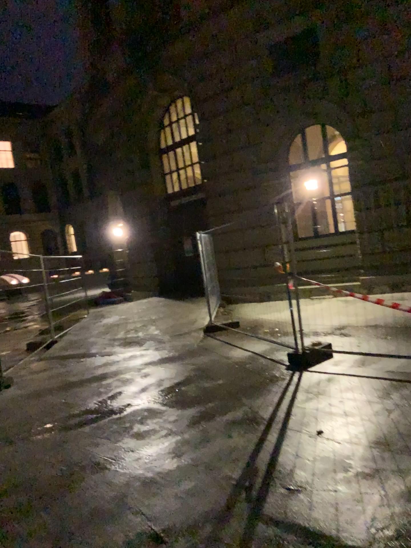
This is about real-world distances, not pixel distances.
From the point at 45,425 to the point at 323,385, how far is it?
2.76 m

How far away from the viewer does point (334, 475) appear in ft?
9.31

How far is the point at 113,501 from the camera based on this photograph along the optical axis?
2.85 meters

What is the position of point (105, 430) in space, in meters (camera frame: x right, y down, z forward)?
(-0.89, 1.45, 4.08)

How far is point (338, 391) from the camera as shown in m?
4.34

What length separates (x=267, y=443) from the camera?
3.42 meters

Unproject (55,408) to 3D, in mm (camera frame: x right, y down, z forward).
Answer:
(-1608, 1522, 4934)

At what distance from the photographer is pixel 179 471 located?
3.12 meters

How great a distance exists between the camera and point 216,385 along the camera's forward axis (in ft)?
16.4

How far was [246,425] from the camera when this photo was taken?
3.80m

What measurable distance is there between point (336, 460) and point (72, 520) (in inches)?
66.8

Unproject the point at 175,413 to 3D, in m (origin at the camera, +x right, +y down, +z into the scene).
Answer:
(-0.27, 1.36, 4.28)

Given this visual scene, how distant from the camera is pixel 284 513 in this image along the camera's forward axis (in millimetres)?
2494

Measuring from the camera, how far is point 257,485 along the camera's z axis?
9.25 ft
